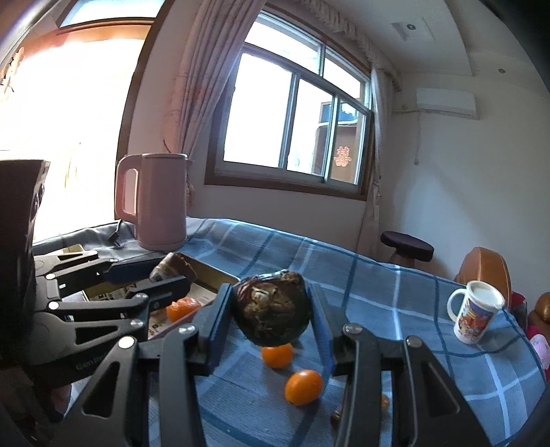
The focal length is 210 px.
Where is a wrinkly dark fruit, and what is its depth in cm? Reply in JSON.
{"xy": [272, 306], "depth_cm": 9.7}
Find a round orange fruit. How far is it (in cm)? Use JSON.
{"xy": [304, 385], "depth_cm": 15.7}
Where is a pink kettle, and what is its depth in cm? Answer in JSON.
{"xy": [159, 196], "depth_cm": 42.6}
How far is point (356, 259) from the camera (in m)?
0.43
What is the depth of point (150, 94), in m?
0.82
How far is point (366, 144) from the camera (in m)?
2.06
